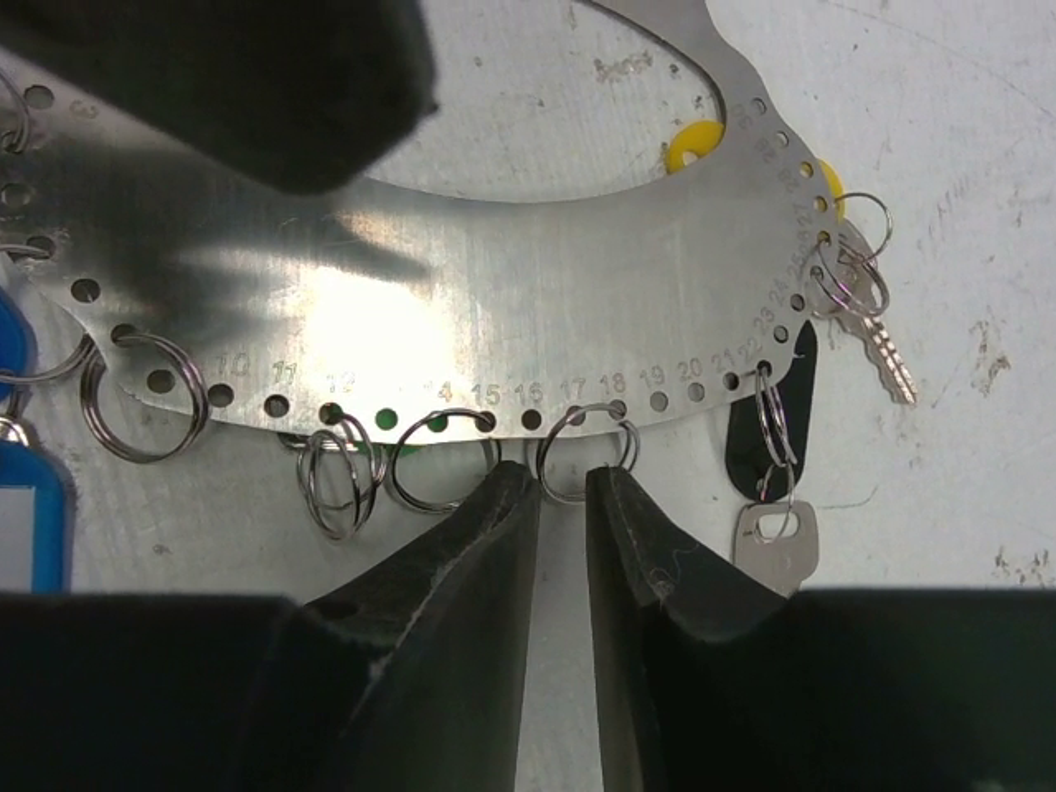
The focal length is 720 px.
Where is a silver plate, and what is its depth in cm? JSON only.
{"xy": [370, 297], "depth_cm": 14.0}
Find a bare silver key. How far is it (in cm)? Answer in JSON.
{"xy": [779, 561], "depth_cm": 17.6}
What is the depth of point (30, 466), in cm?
12.1
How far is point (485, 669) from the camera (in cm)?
9.7
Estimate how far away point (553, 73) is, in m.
0.158
